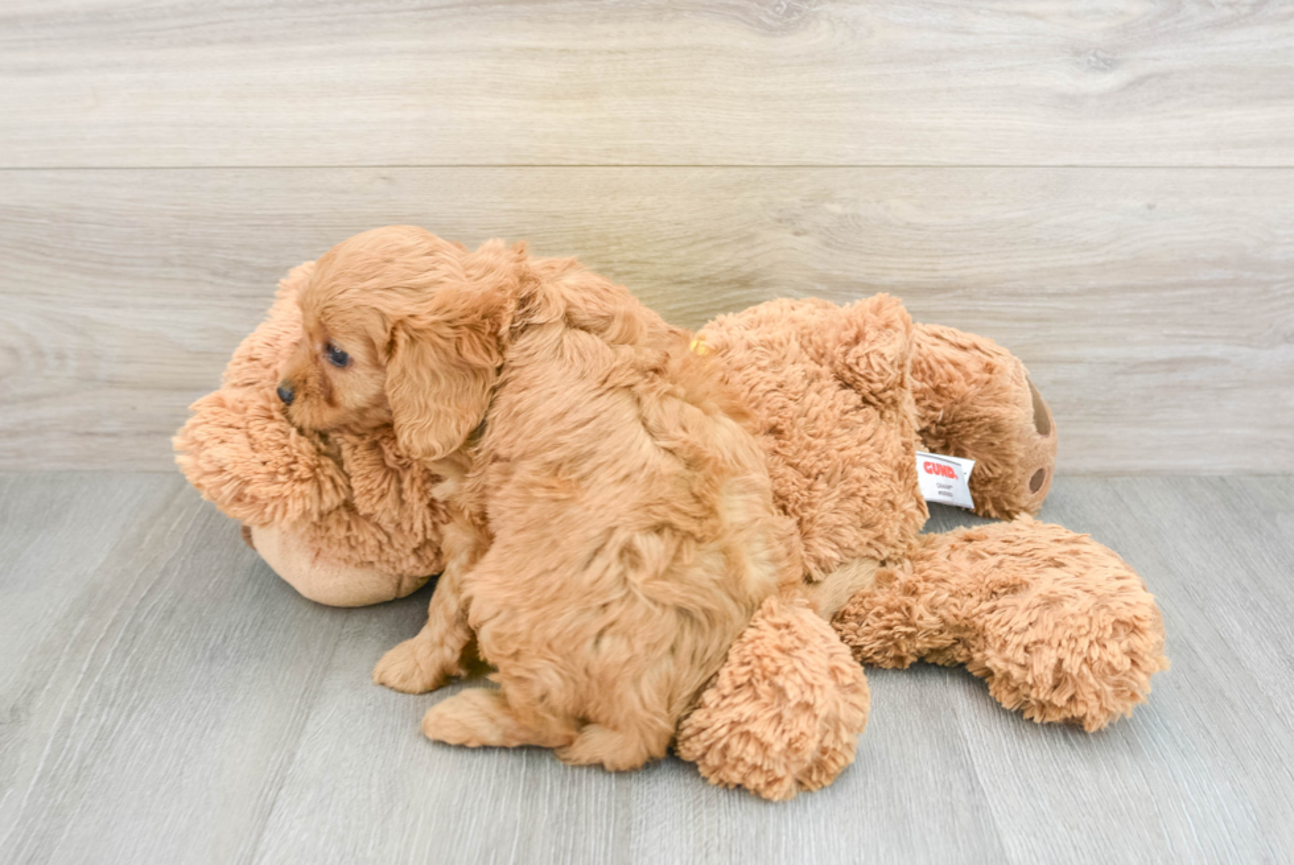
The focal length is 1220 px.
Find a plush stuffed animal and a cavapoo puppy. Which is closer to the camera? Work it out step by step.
Plush stuffed animal: at (825, 486), depth ≈ 61.1 cm
Cavapoo puppy: at (548, 487), depth ≈ 51.3 cm
Depths: 51.3 < 61.1
Answer: cavapoo puppy
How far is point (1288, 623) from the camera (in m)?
0.660
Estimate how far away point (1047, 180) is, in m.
0.696
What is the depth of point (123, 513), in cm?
74.7
